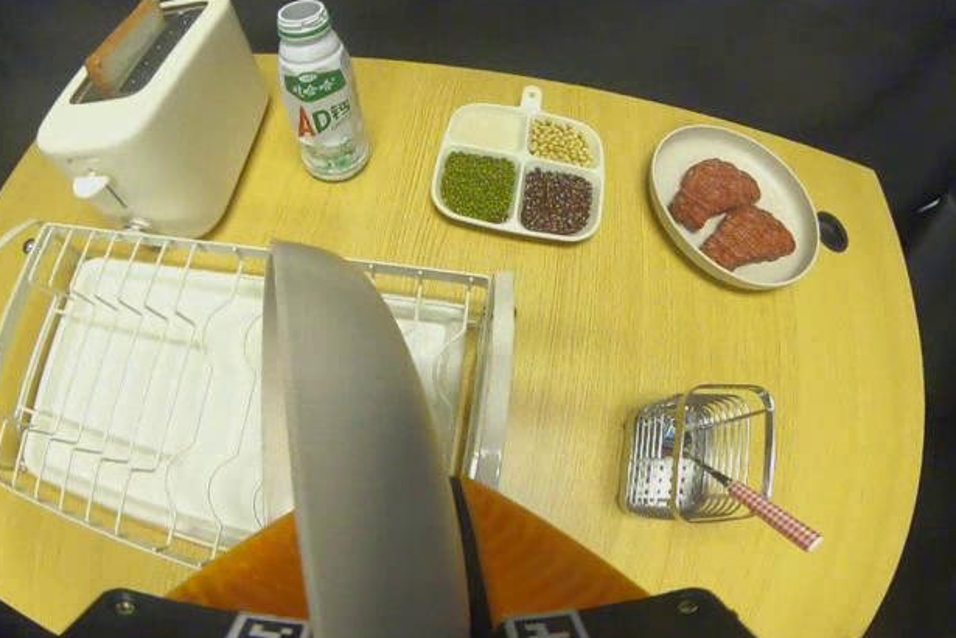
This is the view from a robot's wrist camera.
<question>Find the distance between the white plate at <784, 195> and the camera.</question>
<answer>424 millimeters</answer>
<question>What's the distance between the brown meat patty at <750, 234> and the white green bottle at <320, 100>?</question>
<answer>394 millimeters</answer>
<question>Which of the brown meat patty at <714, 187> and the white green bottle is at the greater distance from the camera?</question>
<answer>the brown meat patty</answer>
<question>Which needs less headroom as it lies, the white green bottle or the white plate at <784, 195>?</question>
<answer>the white plate</answer>
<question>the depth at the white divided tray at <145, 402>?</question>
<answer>356 millimeters</answer>
